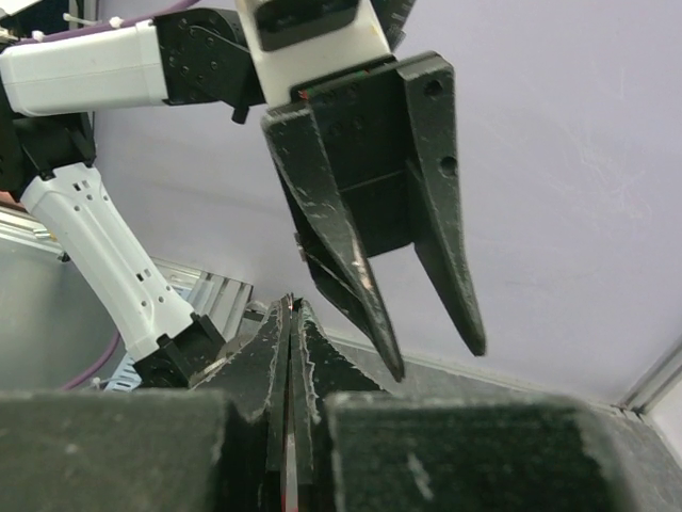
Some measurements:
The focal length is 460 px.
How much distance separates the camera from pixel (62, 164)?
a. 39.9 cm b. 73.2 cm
a

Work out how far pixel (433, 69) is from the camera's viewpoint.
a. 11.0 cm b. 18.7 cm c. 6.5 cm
b

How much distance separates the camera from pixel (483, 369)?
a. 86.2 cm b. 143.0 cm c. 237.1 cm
a

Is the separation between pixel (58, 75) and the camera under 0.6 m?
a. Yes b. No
a

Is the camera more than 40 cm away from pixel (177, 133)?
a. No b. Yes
b

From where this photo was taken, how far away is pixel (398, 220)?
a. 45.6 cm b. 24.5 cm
b

